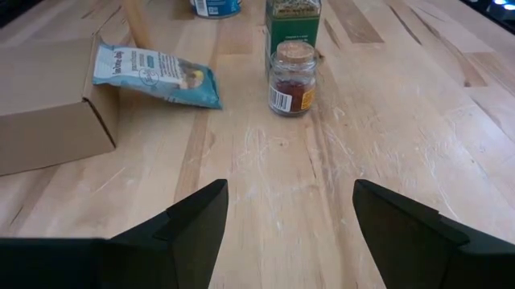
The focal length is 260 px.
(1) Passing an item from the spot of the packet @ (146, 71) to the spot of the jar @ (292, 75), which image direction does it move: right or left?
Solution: right
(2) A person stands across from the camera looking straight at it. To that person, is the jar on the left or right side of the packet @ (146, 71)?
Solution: left
